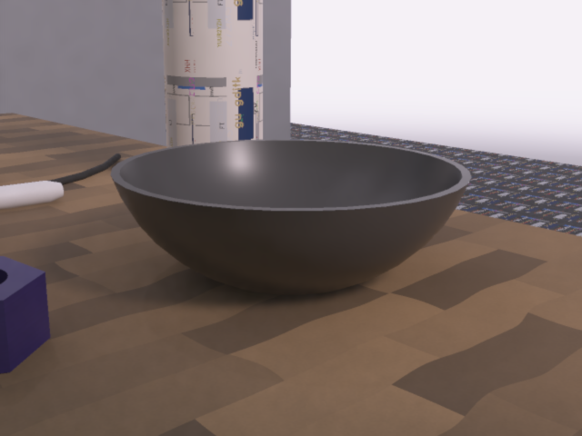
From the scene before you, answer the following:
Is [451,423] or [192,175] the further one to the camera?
[192,175]

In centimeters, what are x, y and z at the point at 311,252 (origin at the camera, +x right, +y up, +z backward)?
(0.6, -1.0, -21.8)

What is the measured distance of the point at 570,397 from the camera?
185 mm

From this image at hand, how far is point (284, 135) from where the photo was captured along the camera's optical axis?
5388 millimetres

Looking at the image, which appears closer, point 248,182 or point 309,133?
point 248,182

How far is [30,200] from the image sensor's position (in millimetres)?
361

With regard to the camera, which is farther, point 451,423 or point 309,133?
point 309,133

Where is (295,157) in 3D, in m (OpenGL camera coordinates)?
(0.002, 0.027, -0.327)

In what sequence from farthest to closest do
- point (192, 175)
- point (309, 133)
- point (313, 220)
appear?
point (309, 133) > point (192, 175) > point (313, 220)

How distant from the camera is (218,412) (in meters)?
0.176

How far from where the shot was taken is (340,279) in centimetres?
23.5

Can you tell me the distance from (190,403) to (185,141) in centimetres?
22.9

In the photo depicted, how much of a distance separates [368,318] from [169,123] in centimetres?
20.4

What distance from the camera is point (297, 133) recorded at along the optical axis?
19.448ft

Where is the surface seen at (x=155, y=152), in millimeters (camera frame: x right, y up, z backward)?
(-54, 26, -296)

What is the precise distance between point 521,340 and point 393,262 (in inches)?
1.83

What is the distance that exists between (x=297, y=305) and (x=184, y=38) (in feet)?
0.616

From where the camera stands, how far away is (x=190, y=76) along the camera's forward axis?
0.380 m

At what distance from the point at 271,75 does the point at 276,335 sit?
16.470 ft

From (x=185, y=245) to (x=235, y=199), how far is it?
8.8cm

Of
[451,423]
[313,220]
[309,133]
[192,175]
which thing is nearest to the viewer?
[451,423]

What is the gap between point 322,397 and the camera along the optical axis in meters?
0.184

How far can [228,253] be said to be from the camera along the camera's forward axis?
22.3cm
